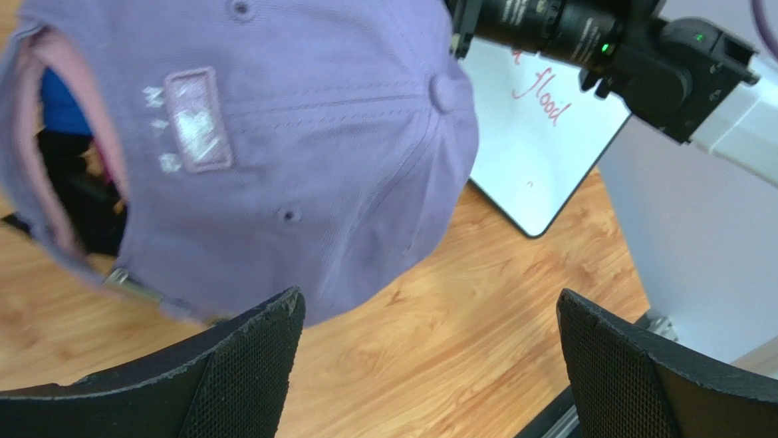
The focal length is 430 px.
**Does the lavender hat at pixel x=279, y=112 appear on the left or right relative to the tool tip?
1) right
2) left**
2)

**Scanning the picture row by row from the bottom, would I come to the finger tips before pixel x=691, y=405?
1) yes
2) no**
2)

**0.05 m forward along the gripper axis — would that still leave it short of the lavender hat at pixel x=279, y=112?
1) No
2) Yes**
2)

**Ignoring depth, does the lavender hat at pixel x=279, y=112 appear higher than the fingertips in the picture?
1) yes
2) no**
1)

